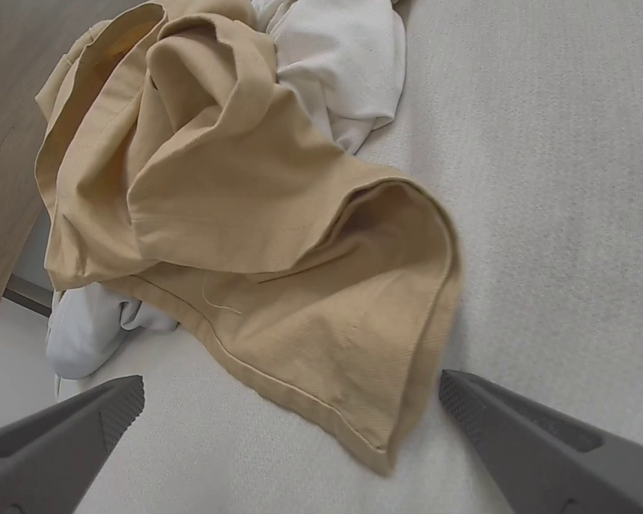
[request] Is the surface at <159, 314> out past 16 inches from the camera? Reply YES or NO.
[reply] NO.
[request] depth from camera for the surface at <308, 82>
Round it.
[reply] About 6 inches.
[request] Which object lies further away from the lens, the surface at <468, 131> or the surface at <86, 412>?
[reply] The surface at <468, 131>.
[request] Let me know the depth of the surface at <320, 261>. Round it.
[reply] About 5 inches.
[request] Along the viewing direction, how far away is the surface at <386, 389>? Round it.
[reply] About 3 inches.
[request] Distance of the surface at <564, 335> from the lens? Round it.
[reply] About 3 inches.
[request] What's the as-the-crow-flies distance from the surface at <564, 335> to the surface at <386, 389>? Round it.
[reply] About 2 inches.
